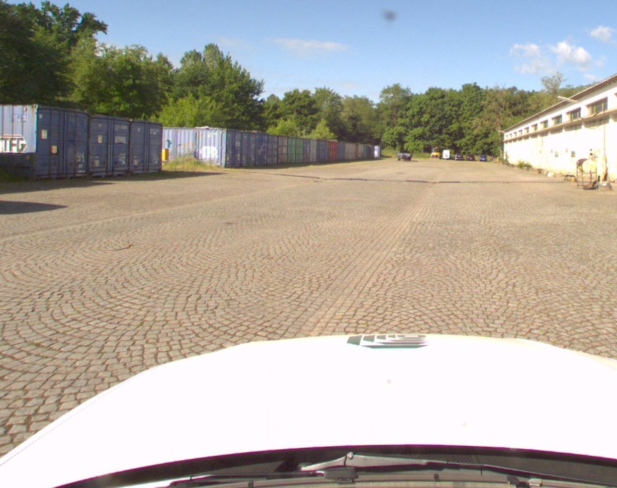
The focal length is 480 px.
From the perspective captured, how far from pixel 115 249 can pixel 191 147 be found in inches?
1046

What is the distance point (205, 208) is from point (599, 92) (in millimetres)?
25030

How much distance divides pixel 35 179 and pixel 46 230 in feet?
35.2

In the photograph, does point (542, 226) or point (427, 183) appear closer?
point (542, 226)

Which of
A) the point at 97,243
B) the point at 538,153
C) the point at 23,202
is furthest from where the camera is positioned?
the point at 538,153

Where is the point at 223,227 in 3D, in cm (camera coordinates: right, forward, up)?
(-149, 932, 35)

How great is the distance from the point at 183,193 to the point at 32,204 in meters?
4.53

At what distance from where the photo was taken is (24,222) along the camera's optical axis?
32.8 ft

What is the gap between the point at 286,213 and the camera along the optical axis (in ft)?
37.5

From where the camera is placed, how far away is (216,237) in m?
8.39

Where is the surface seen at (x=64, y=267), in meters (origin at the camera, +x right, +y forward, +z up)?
(-2.82, 6.37, -0.21)

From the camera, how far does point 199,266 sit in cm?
647

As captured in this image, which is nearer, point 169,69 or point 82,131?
point 82,131

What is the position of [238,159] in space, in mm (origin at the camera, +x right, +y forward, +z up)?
(-4678, 34025, 5859)

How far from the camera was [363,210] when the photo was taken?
1234cm

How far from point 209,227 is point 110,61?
50007mm

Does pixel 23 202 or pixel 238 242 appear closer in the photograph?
pixel 238 242

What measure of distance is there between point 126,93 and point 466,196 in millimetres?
46578

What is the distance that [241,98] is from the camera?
75.2m

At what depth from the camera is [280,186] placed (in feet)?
68.1

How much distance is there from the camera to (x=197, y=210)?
38.9 ft

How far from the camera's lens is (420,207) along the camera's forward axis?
44.9 ft

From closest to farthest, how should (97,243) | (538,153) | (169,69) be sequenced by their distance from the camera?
(97,243), (538,153), (169,69)
